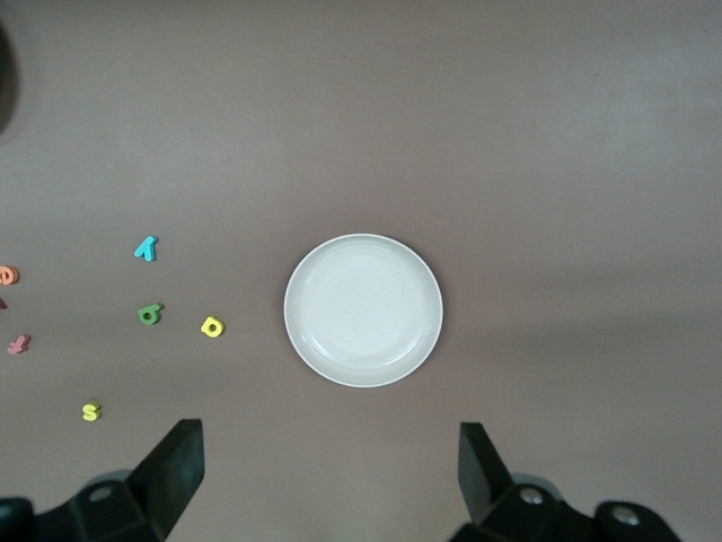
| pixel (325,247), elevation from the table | 0.02 m |
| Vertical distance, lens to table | 0.55 m |
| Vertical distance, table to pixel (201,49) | 0.00 m |
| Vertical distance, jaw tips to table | 0.40 m |
